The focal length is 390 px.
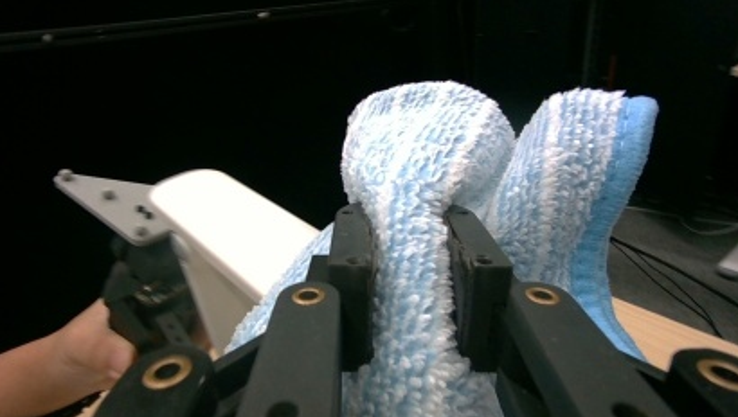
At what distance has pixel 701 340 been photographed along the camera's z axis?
444 millimetres

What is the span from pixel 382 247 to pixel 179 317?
195 mm

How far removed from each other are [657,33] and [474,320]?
85.55 inches

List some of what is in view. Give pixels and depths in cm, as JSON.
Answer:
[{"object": "towel", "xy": [418, 263], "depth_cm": 8.8}]

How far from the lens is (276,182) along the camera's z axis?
1441 mm

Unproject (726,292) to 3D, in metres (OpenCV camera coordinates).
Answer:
(1.280, 0.300, 1.401)

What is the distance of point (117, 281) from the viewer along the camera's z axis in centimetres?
22.9

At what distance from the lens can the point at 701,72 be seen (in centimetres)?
153.3

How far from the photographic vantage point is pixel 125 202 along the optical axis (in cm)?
21.0

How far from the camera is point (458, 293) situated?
83 mm

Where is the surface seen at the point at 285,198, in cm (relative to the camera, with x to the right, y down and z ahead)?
(-31.9, -3.8, 148.6)

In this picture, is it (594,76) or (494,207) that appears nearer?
(494,207)

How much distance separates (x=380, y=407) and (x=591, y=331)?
0.043m

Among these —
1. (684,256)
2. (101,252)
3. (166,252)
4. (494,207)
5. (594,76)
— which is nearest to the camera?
(494,207)

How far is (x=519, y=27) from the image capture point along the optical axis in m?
1.628

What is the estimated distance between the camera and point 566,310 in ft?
0.221

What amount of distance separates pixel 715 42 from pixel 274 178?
1717 mm

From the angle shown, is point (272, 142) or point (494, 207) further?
point (272, 142)
